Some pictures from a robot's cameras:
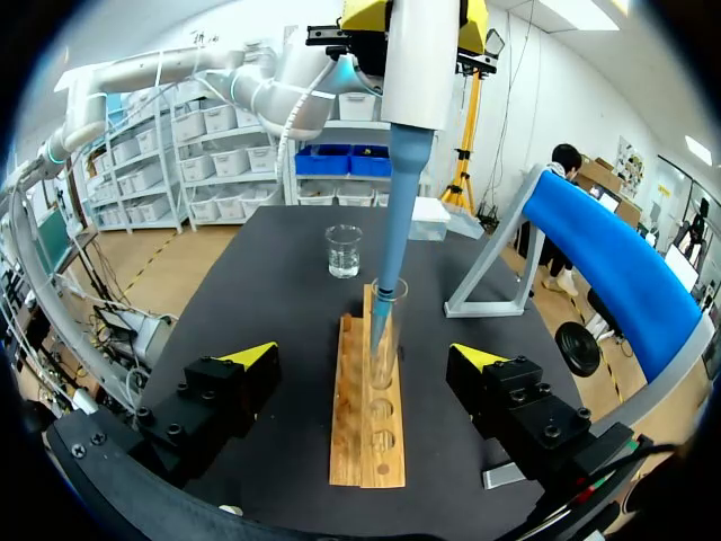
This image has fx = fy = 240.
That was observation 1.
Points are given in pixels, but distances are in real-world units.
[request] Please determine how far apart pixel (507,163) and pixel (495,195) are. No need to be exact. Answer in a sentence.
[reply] The Euclidean distance from pixel (507,163) to pixel (495,195) measures 0.4 m.
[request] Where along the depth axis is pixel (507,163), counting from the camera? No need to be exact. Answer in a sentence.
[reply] The estimated depth of pixel (507,163) from the camera is 2.1 m.
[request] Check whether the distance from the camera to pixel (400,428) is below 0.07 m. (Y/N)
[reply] N
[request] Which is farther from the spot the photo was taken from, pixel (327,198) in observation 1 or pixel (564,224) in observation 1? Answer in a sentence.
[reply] Out of pixel (327,198) in observation 1 and pixel (564,224) in observation 1, the one further from the camera is pixel (327,198) in observation 1.
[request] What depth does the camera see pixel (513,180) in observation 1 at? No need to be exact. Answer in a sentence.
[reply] Along the camera's viewing axis, pixel (513,180) in observation 1 is 2.2 m out.
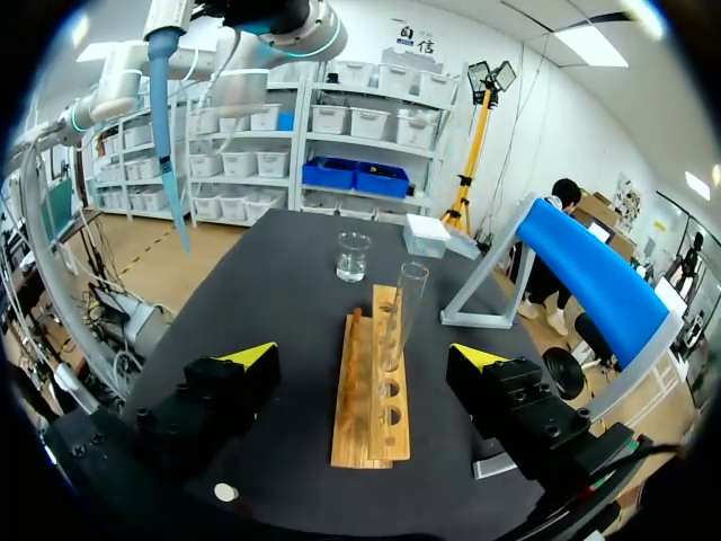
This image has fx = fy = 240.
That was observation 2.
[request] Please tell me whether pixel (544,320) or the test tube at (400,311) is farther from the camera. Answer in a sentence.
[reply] Comparing pixel (544,320) with the test tube at (400,311), the object at greater depth is pixel (544,320).
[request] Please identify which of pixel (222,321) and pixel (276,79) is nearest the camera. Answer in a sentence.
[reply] Depth-wise, of pixel (222,321) and pixel (276,79), the nearer is pixel (222,321).
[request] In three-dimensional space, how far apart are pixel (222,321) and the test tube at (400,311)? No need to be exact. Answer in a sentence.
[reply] Going straight from pixel (222,321) to the test tube at (400,311) covers 0.3 m.
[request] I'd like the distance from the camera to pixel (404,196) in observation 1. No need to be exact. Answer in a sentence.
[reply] The depth of pixel (404,196) in observation 1 is 0.1 m.
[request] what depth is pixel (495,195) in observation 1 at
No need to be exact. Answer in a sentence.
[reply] The z-distance from the camera to pixel (495,195) in observation 1 is 2.3 m.
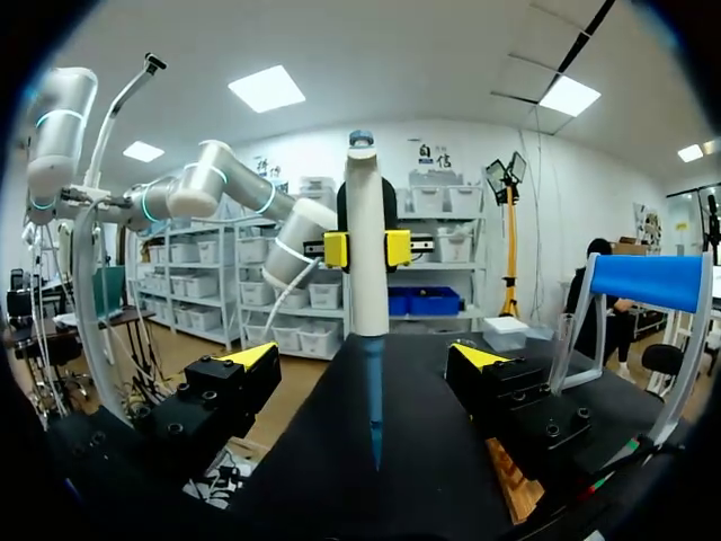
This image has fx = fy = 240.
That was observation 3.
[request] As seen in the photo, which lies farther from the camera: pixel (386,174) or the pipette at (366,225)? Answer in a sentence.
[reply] For pixel (386,174) versus the pipette at (366,225), the deeper object is pixel (386,174).
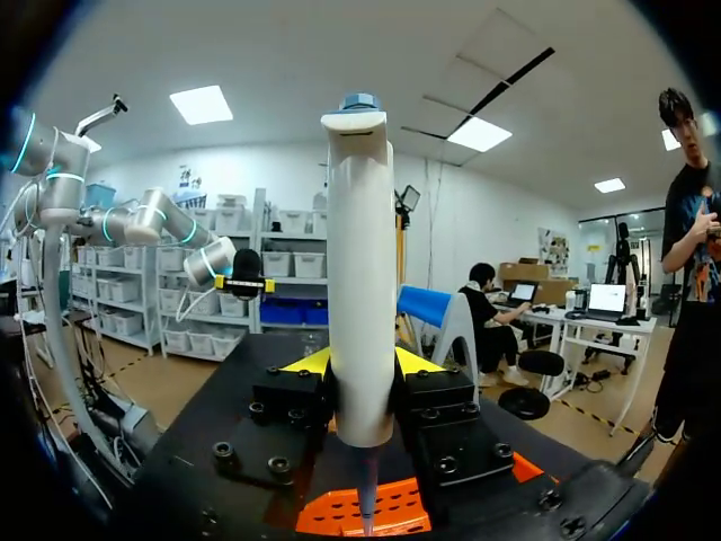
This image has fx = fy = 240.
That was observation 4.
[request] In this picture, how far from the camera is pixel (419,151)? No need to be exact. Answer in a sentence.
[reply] From where the picture was taken, pixel (419,151) is about 2.9 m away.
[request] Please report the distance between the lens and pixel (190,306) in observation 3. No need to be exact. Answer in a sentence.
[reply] The scene depth at pixel (190,306) in observation 3 is 2.5 m.
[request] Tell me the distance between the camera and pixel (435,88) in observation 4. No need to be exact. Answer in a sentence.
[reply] The z-distance from the camera to pixel (435,88) in observation 4 is 1.6 m.
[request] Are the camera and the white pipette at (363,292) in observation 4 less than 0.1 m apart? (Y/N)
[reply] Y
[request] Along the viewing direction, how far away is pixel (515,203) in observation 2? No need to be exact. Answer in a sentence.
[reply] Measured from the camera, pixel (515,203) in observation 2 is 2.3 m away.
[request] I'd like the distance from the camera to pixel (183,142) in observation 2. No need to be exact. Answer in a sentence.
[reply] Pixel (183,142) in observation 2 lies at roughly 1.7 m from the camera.
